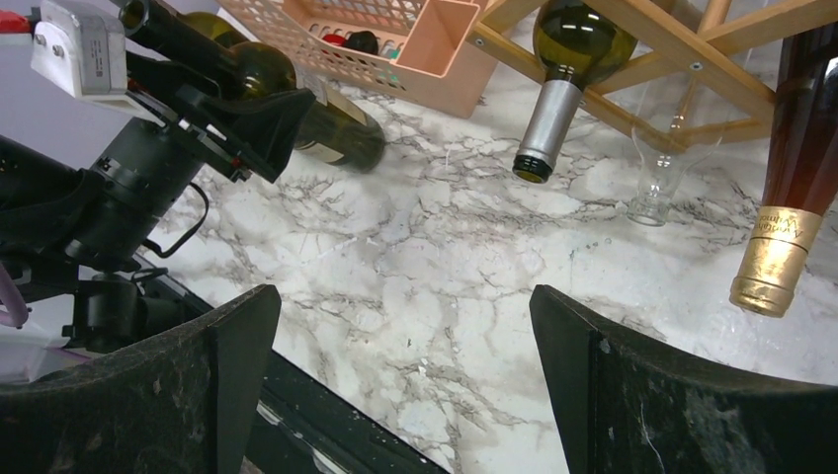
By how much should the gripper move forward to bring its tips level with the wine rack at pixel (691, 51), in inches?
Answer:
6.8 in
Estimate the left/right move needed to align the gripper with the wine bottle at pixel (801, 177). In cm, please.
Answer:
22.6 cm to the right
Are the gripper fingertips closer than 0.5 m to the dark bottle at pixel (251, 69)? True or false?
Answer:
True
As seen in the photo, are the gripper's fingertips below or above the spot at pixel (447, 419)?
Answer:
Above
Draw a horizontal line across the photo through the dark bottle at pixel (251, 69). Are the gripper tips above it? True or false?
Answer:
False
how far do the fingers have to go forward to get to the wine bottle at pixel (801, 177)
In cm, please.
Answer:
10.4 cm
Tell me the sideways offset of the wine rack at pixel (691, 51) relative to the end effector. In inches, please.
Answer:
6.7 in to the right
